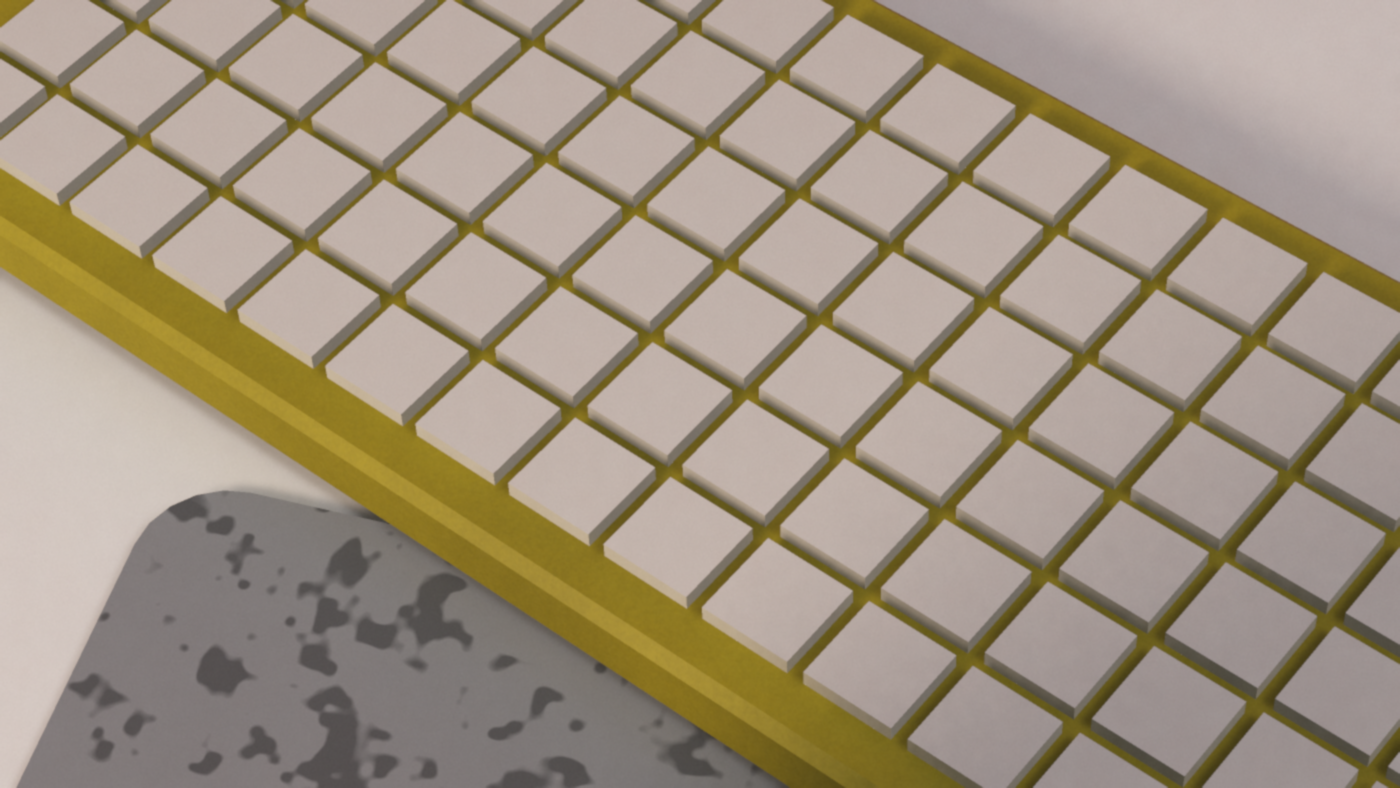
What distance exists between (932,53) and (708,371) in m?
0.078

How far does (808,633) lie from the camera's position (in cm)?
51.3

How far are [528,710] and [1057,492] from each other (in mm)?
87

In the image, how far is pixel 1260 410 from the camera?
537mm

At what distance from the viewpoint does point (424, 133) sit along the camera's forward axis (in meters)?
0.581

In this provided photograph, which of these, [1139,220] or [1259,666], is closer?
[1259,666]

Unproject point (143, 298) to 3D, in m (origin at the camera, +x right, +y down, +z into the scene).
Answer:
(-0.090, -0.015, 0.562)

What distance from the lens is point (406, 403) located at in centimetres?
54.3

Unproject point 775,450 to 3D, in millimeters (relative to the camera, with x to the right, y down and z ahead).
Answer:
(12, 9, 535)

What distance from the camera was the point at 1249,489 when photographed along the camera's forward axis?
0.527 metres

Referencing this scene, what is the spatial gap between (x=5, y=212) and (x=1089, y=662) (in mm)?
196

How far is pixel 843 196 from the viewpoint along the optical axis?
0.567 m

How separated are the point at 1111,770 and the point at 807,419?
0.078m

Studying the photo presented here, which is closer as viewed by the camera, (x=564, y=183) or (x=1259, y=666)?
(x=1259, y=666)

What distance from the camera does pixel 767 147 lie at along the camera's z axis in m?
0.574

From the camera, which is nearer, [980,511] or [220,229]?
[980,511]

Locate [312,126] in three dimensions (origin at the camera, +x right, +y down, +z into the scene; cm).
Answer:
(-6.5, -4.5, 58.4)

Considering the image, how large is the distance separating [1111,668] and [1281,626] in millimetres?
26

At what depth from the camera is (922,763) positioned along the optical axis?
0.502m

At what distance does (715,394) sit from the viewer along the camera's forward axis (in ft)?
1.778
